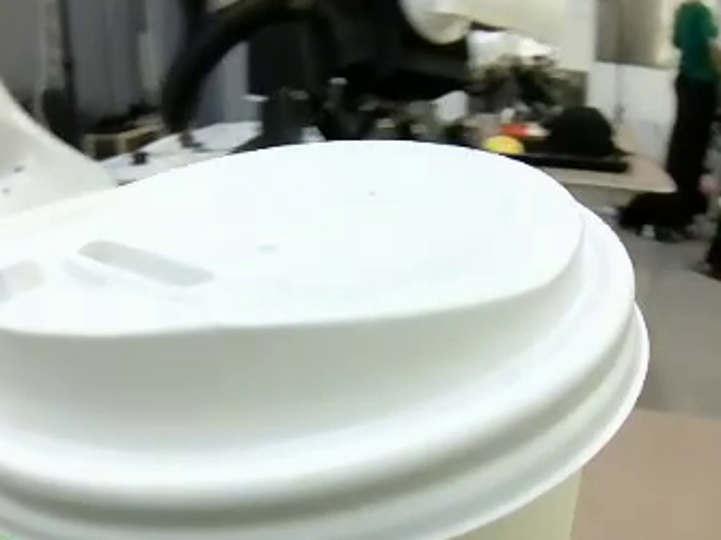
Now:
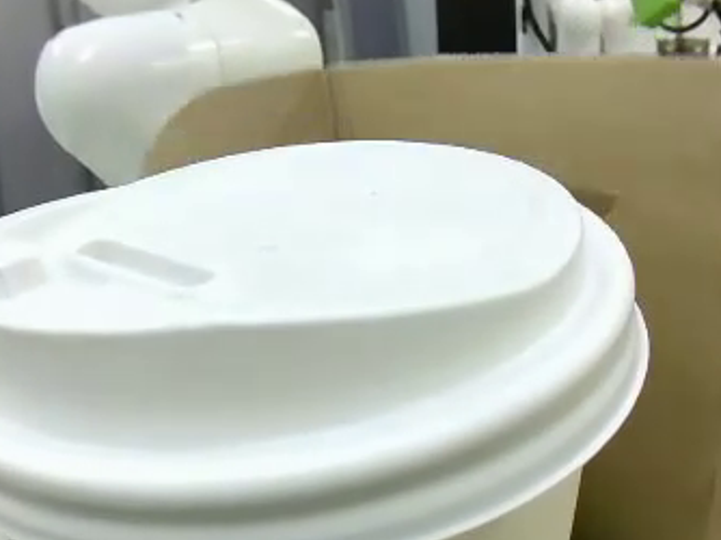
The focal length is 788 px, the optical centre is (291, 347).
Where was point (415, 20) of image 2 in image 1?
hidden
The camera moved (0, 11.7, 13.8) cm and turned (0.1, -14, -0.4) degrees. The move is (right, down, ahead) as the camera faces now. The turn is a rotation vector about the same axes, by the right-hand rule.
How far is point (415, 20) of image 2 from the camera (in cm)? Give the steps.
Same point in image 1: hidden, so can't triangulate
Depth by eye ≈ 603.8 cm
